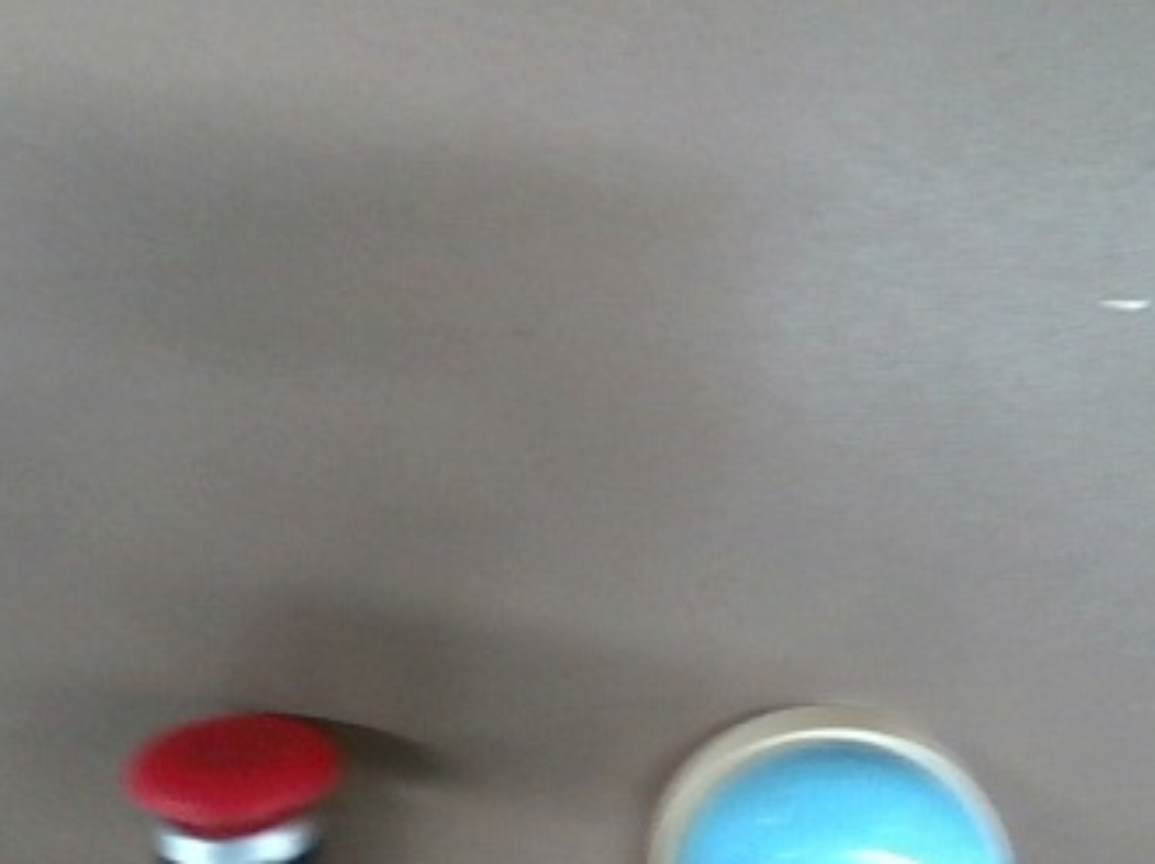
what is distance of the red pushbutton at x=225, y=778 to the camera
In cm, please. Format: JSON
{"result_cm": 24.5}

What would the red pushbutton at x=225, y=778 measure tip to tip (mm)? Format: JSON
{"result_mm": 38}

